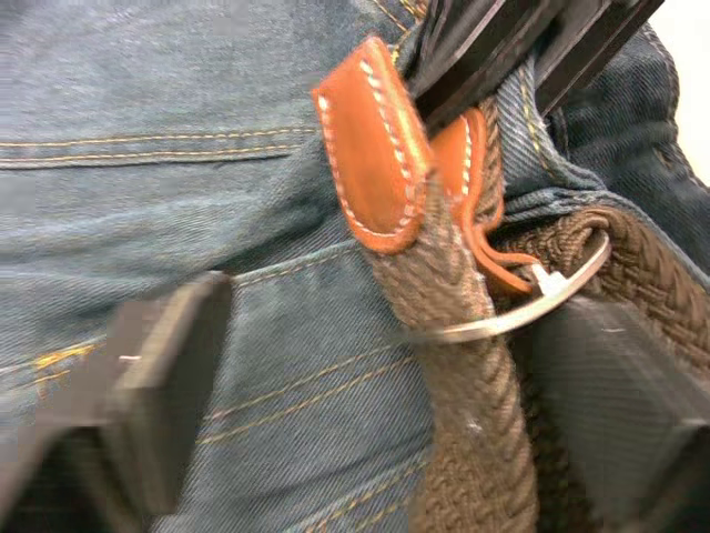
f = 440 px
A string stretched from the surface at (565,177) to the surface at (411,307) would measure 0.042m.
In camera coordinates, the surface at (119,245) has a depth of 0.132m.
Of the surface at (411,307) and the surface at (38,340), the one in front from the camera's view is the surface at (411,307).
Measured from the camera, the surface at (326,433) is 0.113m away.
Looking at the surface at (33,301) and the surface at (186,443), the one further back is the surface at (33,301).
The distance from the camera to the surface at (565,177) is 0.087m.
